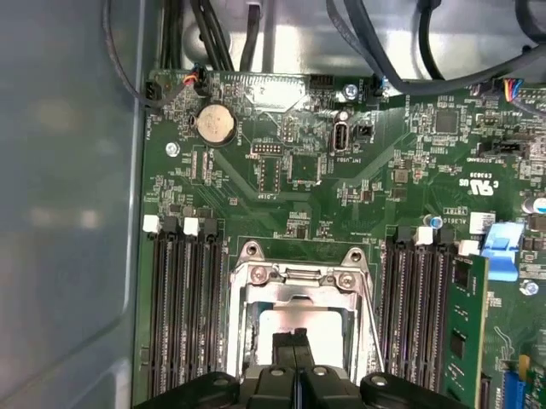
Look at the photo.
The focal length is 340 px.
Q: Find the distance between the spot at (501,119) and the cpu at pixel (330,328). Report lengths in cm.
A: Best guess: 14.2 cm.
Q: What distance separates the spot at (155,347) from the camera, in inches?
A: Its depth is about 7.3 in.
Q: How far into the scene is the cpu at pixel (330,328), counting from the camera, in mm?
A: The camera is 174 mm from the cpu at pixel (330,328).
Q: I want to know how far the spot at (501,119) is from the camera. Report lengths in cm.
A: Estimated at 17.8 cm.
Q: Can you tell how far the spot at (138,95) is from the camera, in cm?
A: 16.1 cm.
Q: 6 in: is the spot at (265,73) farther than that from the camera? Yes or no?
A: Yes
